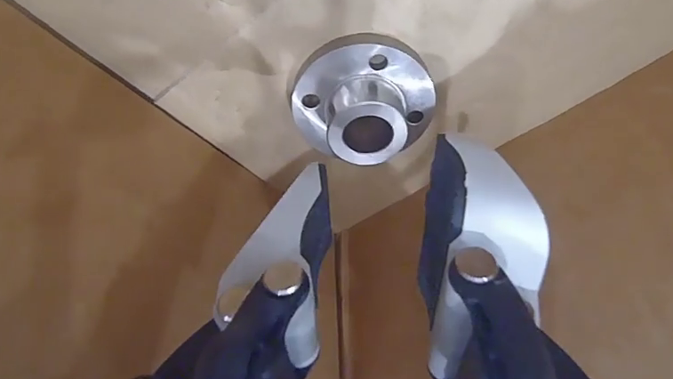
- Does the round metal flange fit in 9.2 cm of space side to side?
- yes
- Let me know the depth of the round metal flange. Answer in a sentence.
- The z-distance from the camera to the round metal flange is 15.4 cm.
